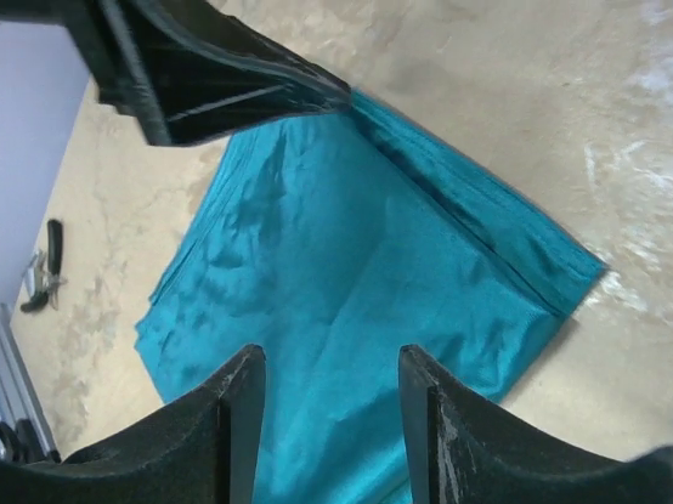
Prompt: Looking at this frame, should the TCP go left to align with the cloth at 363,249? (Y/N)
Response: N

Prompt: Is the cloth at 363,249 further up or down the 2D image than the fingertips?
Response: Up

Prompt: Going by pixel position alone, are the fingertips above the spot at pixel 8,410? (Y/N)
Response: Y

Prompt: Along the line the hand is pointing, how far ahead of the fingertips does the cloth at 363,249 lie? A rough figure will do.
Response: Roughly 0.11 m

